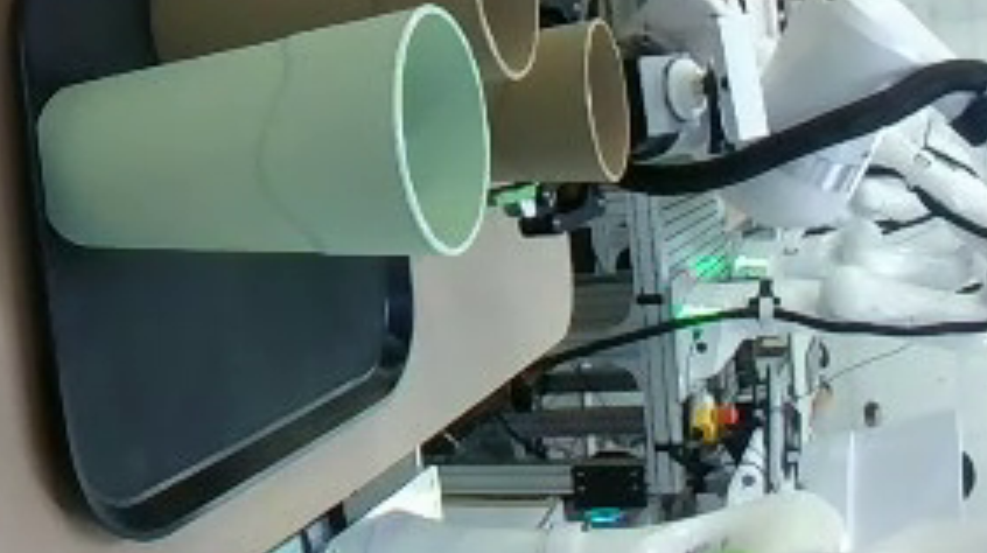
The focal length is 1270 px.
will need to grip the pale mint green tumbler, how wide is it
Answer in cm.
7.3
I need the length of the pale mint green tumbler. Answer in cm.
17.0
